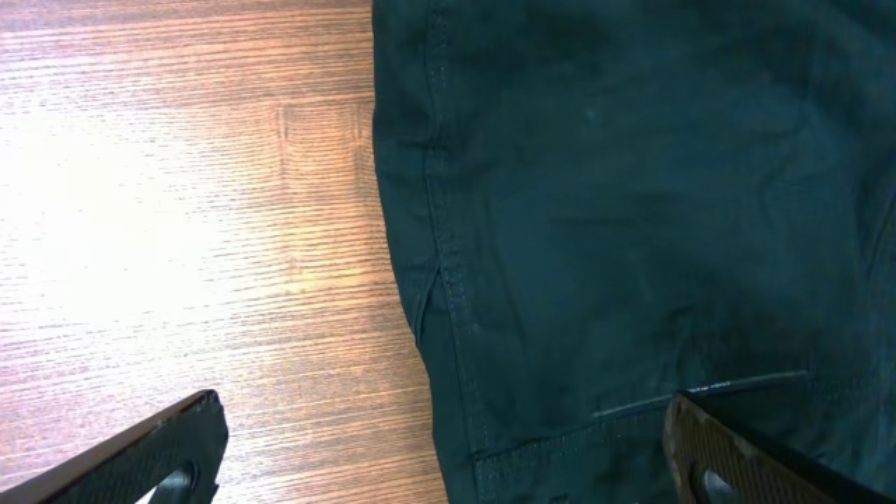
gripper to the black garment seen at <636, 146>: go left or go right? Right, I think.
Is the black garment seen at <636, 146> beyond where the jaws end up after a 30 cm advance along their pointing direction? no
